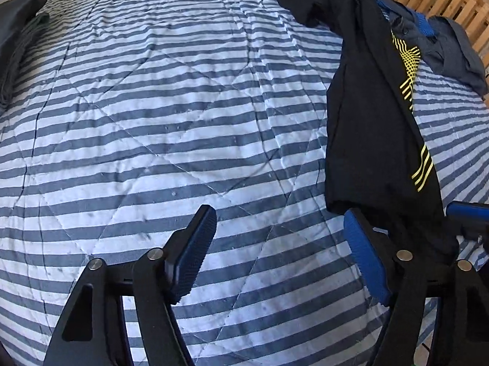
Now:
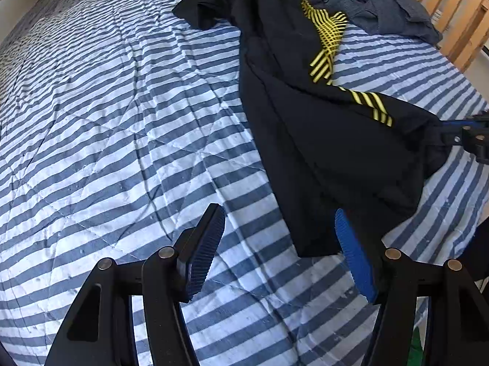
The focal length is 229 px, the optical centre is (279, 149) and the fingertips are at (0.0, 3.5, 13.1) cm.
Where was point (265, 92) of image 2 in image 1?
[366, 101]
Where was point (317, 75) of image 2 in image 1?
[404, 96]
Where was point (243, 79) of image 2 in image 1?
[347, 82]
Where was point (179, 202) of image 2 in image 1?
[296, 168]
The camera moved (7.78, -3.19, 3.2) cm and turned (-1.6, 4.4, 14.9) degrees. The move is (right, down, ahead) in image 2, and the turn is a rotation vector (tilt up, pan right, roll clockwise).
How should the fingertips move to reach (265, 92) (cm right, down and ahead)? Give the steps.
Same point in image 1: (366, 101)
Lens distortion: too large to triangulate
Depth by eye ≈ 20.5 cm
Right of the camera = (x - centre x) * depth / focal length = (265 - 279) * 20.5 / 229 = -1.3 cm
Down from the camera = (y - centre y) * depth / focal length = (92 - 149) * 20.5 / 229 = -5.1 cm
Offset = (right, down, depth) - fingertips = (-1.3, -5.1, 20.5) - (0.0, 3.5, 13.1) = (-1.3, -8.6, 7.4) cm
Between the fingers? no
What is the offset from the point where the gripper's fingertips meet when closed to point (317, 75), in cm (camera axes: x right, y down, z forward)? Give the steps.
Same point in image 1: (404, 96)
Lens distortion: too large to triangulate
Depth by eye ≈ 23.4 cm
Right of the camera ≈ 4.1 cm
Down from the camera ≈ -8.0 cm
Offset = (right, down, depth) - fingertips = (4.1, -8.0, 23.4) - (0.0, 3.5, 13.1) = (4.1, -11.5, 10.3) cm
Between the fingers? no
